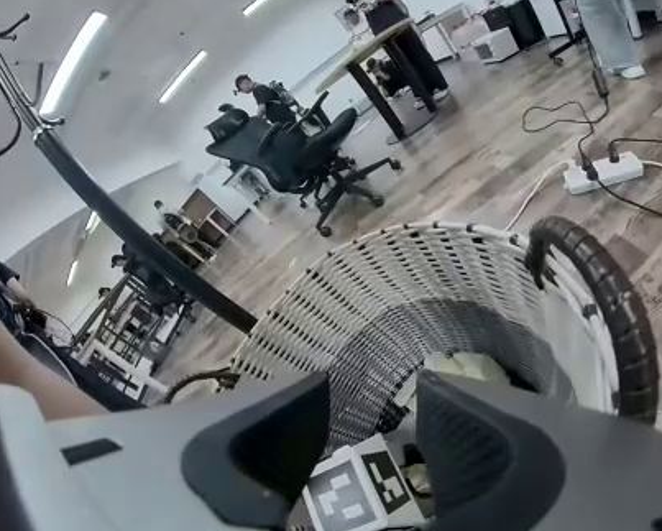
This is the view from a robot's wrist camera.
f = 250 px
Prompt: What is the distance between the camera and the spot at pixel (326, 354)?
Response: I'd say 378 millimeters.

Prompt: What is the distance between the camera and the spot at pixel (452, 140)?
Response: I'd say 1169 millimeters.

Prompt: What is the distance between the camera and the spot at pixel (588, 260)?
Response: I'd say 50 millimeters.

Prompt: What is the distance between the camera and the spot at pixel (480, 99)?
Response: I'd say 1295 millimeters.

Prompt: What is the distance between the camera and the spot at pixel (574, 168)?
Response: I'd say 461 millimeters.

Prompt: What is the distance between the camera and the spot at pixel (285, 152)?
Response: I'd say 1320 millimeters.

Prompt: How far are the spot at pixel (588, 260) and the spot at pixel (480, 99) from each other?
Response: Approximately 1922 millimeters.

